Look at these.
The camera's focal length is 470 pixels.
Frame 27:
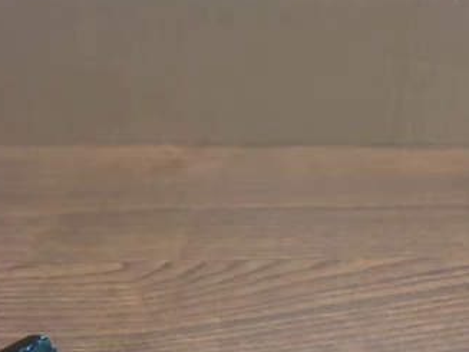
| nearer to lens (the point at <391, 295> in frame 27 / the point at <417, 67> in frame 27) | point at <391, 295> in frame 27 |
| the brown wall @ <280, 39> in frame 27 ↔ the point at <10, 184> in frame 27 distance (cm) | 34.9 |
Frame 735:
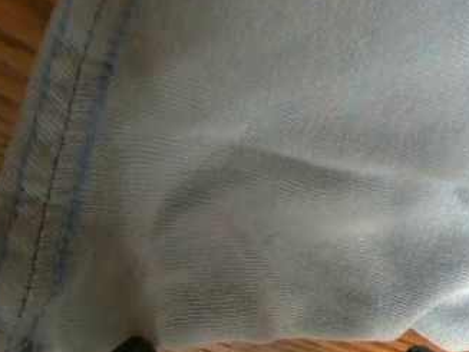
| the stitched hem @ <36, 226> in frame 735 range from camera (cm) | 10.5 |
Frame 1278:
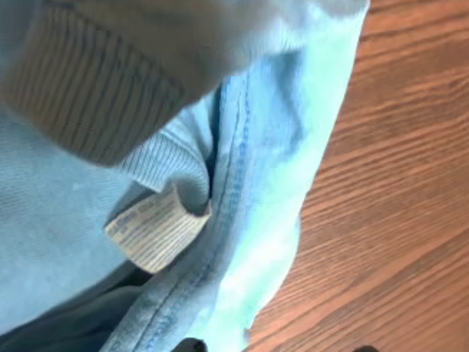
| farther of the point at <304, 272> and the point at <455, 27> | point at <304, 272> |
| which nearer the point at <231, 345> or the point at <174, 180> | point at <174, 180> |
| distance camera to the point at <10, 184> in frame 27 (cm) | 53.1 |
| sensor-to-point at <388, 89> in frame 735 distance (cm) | 9.5 |
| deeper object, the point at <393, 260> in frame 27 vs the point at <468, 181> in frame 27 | point at <468, 181> in frame 27 |
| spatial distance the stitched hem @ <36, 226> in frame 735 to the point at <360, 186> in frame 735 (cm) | 7.2 |
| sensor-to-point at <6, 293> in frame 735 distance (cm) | 10.9 |
